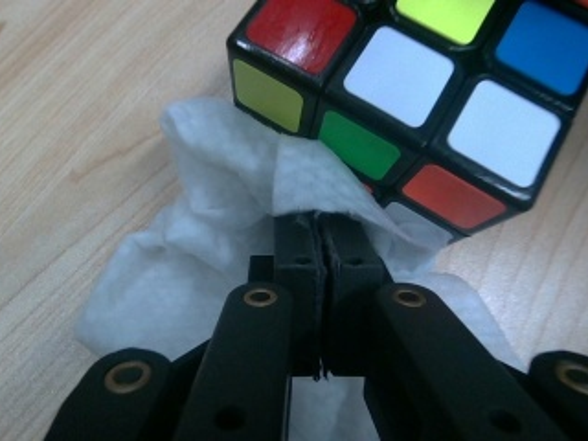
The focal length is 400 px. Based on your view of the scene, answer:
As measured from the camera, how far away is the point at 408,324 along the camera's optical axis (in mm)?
62

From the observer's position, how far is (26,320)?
4.12 inches

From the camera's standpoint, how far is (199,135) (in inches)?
3.52

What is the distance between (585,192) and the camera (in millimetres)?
125

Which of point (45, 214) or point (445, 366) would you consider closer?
point (445, 366)

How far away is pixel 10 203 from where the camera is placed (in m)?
0.112

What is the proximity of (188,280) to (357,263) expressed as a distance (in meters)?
0.044

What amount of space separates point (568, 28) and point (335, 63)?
43 mm

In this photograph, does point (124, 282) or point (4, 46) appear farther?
point (4, 46)

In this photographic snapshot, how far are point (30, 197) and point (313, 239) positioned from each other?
0.088 metres

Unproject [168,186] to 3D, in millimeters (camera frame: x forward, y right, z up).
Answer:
(117, -37, 10)

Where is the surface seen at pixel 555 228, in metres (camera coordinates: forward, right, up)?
(0.122, 0.078, -0.002)

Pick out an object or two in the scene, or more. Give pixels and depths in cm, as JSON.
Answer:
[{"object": "crumpled white wet wipe", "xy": [197, 239], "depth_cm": 9.4}]

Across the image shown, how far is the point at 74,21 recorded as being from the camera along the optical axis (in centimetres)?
12.9

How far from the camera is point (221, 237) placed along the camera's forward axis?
9.4 centimetres

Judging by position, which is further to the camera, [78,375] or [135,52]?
[135,52]

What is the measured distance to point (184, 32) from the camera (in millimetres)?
130
